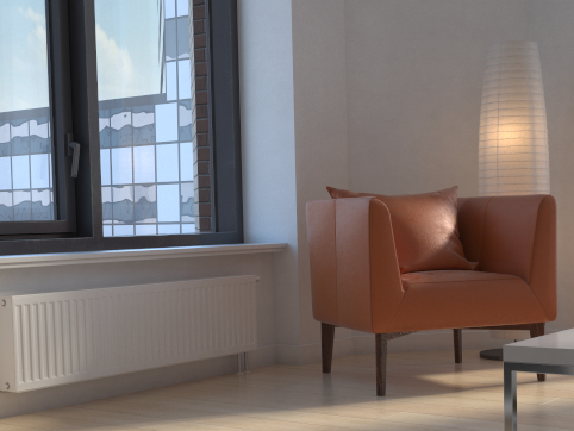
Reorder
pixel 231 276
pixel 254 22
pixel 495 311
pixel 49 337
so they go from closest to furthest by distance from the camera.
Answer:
pixel 49 337
pixel 495 311
pixel 231 276
pixel 254 22

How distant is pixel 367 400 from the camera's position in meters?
4.08

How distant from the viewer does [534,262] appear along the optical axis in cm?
439

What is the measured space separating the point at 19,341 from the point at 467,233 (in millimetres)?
2093

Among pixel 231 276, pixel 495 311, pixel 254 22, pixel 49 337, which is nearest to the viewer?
pixel 49 337

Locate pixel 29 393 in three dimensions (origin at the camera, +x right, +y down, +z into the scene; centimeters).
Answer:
(-99, 68, 403)

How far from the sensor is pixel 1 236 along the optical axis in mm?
4331

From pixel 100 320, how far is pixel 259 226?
1.31 m

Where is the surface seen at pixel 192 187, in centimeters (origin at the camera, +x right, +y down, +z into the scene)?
(-47, -14, 527)

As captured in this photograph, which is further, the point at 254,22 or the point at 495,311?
the point at 254,22

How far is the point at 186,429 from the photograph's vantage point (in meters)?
3.61

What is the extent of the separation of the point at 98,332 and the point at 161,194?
3.52ft

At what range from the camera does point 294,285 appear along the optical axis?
5.18 meters

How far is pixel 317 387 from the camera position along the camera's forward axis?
175 inches

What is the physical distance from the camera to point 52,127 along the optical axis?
15.1ft

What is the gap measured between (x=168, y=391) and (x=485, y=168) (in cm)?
191

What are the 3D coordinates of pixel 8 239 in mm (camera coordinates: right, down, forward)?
(-1138, 103, 4361)

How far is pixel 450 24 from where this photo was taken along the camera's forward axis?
220 inches

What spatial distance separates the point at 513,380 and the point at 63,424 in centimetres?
211

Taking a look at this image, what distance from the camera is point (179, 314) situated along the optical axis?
4.56m

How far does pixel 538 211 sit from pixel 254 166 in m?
1.54

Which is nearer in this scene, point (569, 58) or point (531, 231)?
point (531, 231)

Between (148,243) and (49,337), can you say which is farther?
(148,243)
